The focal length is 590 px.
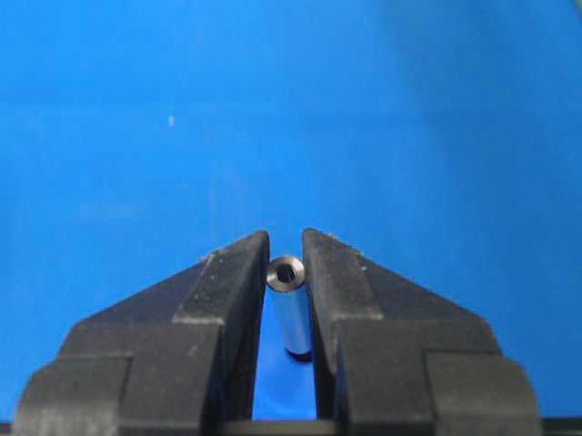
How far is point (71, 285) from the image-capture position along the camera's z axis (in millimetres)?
242

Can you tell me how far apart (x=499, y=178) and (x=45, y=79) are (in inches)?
8.74

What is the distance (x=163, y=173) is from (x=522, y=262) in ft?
0.538

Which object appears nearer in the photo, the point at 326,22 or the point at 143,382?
the point at 143,382

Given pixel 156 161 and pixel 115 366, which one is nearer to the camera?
pixel 115 366

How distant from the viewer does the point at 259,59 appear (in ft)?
0.974

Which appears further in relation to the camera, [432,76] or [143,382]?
[432,76]

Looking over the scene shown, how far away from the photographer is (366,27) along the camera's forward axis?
31.1cm

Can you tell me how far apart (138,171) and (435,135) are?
140 millimetres

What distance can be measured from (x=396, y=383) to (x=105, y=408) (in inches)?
1.33

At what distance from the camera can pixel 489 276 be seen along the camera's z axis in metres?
0.256

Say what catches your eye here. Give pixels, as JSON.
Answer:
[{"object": "shaft", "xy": [288, 313]}]

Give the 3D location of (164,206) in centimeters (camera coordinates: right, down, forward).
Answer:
(-5.4, -0.9, 25.8)

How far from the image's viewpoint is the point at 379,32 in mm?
310

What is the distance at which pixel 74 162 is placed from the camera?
266 mm

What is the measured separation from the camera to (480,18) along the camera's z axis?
31.7 cm

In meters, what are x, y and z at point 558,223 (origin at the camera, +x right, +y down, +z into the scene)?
(0.124, -0.001, 0.269)

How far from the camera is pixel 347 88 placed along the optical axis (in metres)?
0.292
